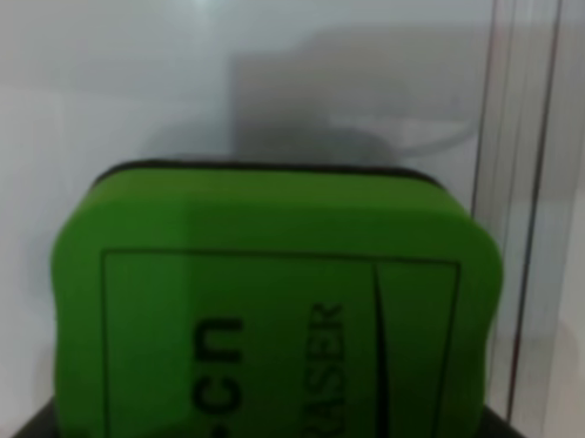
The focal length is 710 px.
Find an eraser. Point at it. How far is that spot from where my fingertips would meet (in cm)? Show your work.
Where the fingertips would meet: pixel (255, 425), depth ≈ 12.0 cm
Eraser: pixel (274, 364), depth ≈ 9.3 cm
Forward = object depth − fingertip depth = 9.3 − 12.0 = -2.7 cm
Right of the fingertips ≈ 0.2 cm
Down from the fingertips ≈ -1.5 cm
Distance = √(forward² + right² + down²) = √((-2.7)² + 0.2² + (-1.5)²) = 3.1 cm
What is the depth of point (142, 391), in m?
0.09
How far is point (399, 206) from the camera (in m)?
0.09
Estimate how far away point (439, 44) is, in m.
0.13
